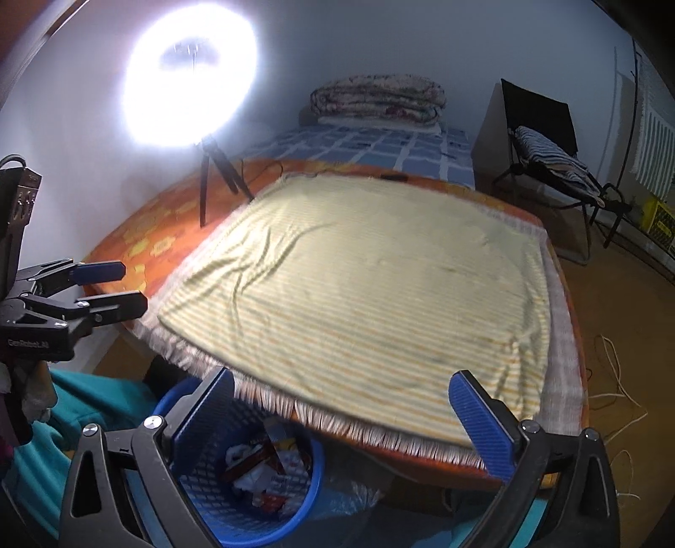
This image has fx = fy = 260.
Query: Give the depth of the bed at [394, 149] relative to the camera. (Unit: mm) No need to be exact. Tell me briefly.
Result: The bed at [394, 149] sits 885 mm from the camera.
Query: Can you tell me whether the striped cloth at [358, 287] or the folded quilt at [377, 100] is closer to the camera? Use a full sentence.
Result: Of the striped cloth at [358, 287] and the folded quilt at [377, 100], the lower depth value goes to the striped cloth.
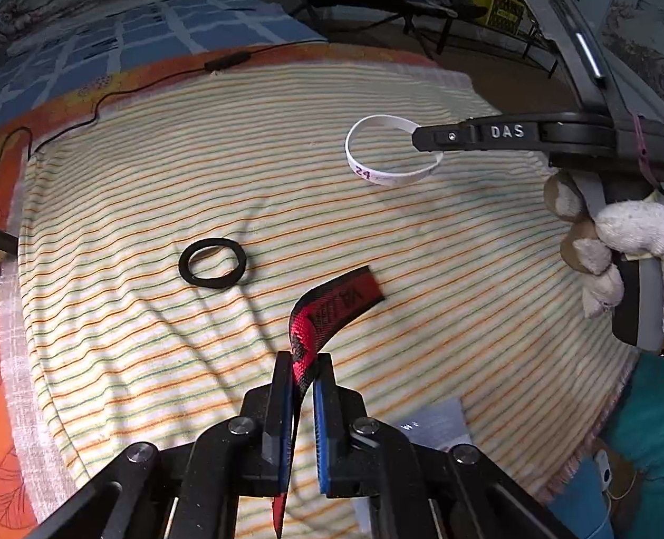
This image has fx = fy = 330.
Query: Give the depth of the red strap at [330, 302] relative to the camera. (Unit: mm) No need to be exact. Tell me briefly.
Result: The red strap at [330, 302] sits 123 mm from the camera.
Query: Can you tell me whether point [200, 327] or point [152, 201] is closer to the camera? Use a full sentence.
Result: Of point [200, 327] and point [152, 201], the lower depth value goes to point [200, 327].
